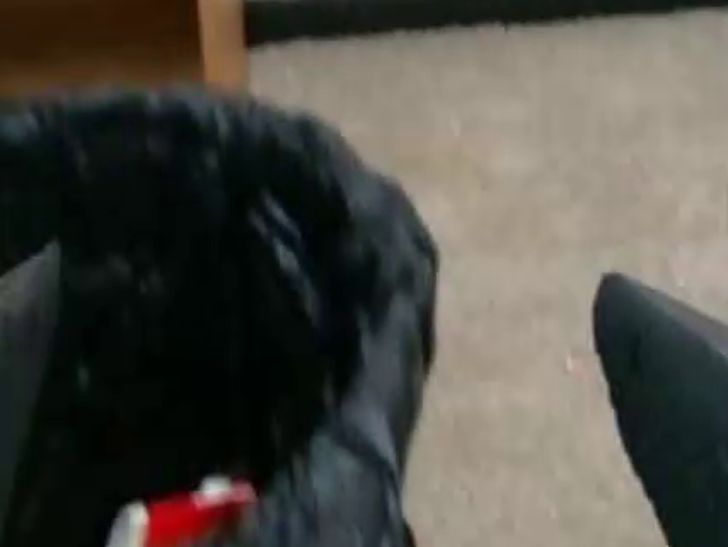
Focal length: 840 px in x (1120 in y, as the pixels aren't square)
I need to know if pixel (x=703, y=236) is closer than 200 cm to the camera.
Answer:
Yes.
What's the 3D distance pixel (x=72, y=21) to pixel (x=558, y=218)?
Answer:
Approximately 55.9 cm.
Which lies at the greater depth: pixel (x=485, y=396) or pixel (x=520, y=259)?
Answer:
Pixel (x=520, y=259).
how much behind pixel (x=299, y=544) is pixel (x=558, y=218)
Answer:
Approximately 58.6 cm.
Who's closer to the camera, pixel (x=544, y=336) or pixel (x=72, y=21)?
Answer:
Pixel (x=544, y=336).
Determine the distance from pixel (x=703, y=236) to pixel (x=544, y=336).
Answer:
Approximately 18.7 cm.
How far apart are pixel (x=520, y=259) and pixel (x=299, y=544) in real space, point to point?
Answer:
Approximately 56.8 cm.
